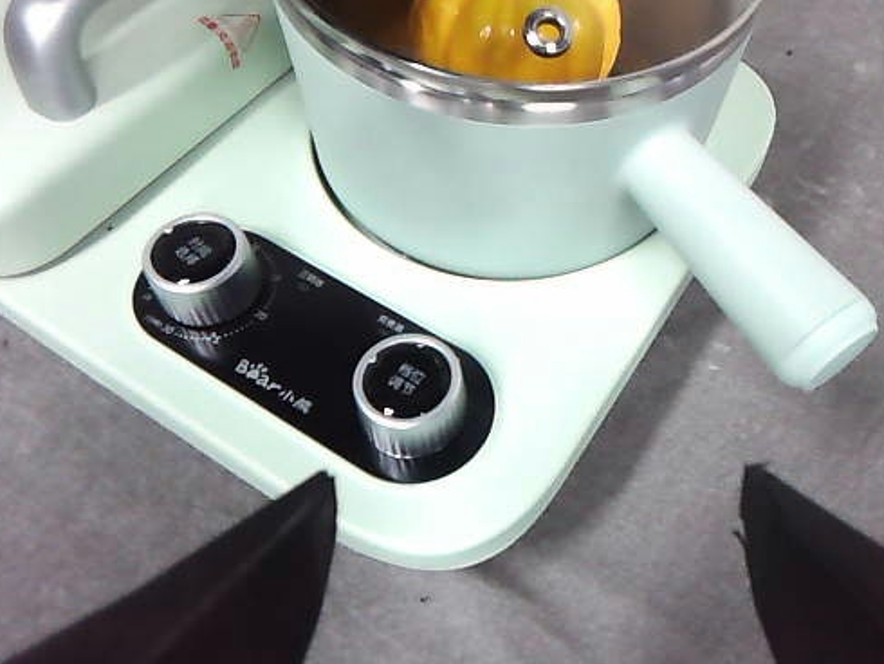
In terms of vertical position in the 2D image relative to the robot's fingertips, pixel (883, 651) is further down.
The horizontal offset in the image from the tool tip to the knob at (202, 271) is 107 millimetres left.
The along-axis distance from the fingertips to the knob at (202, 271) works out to 143 millimetres.
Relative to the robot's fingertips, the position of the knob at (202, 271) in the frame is higher.
